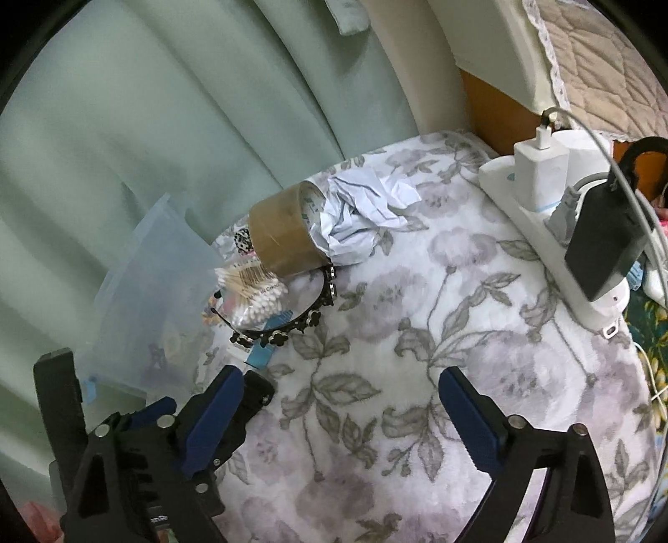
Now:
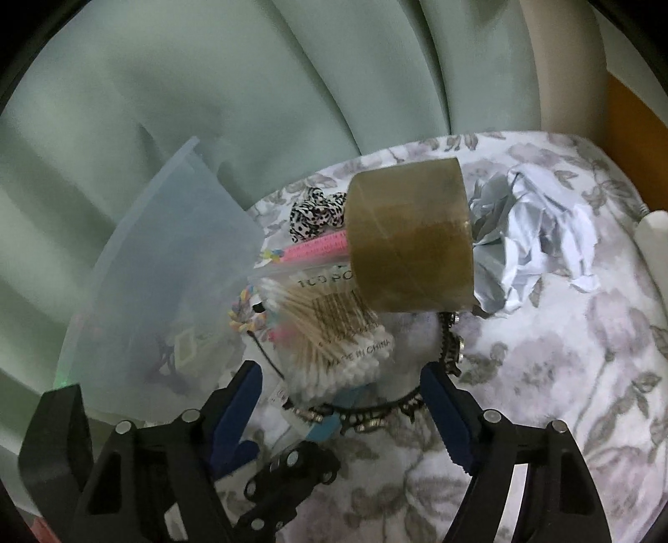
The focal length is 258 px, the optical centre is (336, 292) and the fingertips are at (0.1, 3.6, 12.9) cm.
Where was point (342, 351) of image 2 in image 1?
[252, 292]
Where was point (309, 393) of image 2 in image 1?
[240, 319]
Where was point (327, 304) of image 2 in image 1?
[247, 273]
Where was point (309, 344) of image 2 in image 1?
[238, 295]
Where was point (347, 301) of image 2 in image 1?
[257, 269]
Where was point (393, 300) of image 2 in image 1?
[281, 264]
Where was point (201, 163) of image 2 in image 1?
[173, 211]
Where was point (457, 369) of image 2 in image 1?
[331, 302]
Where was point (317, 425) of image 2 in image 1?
[252, 349]
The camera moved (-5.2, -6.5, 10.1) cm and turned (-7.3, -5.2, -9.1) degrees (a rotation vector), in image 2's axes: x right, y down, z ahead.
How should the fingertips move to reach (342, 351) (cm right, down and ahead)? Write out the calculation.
Match in image 1: (252, 292)
Lens distortion: small
Without the rotation = (252, 292) rotated by (7.3, 5.2, 9.1) degrees = (280, 248)
Disparity in y = 248 − 351 = -103 px
Pixels from centre = 248 − 292 = -44 px
Depth = (focal length × move down − pixels from centre × move ahead) ÷ disparity = (258 × (-6.5) − (-44) × 10.1) ÷ (-103) = (-1677 − (-444.4)) ÷ (-103) = -1232.6 ÷ (-103) = 12.0 cm
Right of the camera = (x − centre x) × depth ÷ focal length = (342 − 336) × 12.0 ÷ 258 = 0.3 cm
Down from the camera = (y − centre y) × depth ÷ focal length = (351 − 292) × 12.0 ÷ 258 = 2.7 cm
Offset = (right, down, depth) − fingertips = (0.3, 2.7, 12.0) − (0.1, 3.6, 12.9) = (0.2, -0.9, -0.9) cm
Would the fingertips close on that exact spot? maybe
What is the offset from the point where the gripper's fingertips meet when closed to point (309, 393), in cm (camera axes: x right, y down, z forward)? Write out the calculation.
Match in image 1: (240, 319)
Lens distortion: small
Without the rotation = (240, 319) rotated by (7.3, 5.2, 9.1) degrees = (266, 273)
Disparity in y = 273 − 393 = -120 px
Pixels from centre = 273 − 292 = -19 px
Depth = (focal length × move down − pixels from centre × move ahead) ÷ disparity = (258 × (-6.5) − (-19) × 10.1) ÷ (-120) = (-1677 − (-191.9)) ÷ (-120) = -1485.1 ÷ (-120) = 12.4 cm
Right of the camera ≈ -1.4 cm
Down from the camera ≈ 5.1 cm
Offset = (right, down, depth) − fingertips = (-1.4, 5.1, 12.4) − (0.1, 3.6, 12.9) = (-1.5, 1.5, -0.5) cm
Would the fingertips close on that exact spot? maybe
